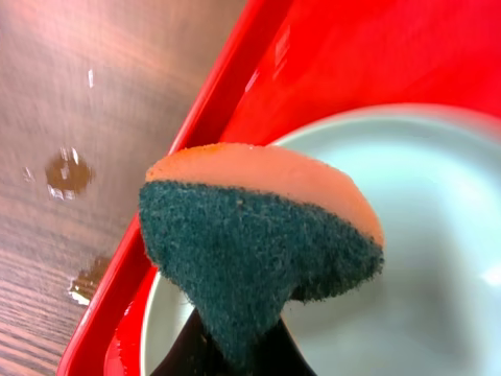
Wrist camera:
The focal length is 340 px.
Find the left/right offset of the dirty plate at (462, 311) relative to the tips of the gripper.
10.1 cm to the right
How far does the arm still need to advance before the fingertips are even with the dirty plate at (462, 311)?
3.9 cm
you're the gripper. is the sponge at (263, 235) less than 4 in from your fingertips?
Yep
